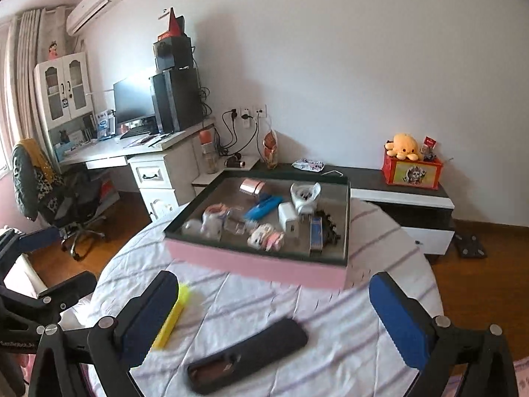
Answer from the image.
Grasp planning: width of the box located at column 291, row 265 in m?
about 0.296 m
Checking: how far is the box located at column 291, row 265 from my camera right now in m?
about 0.286 m
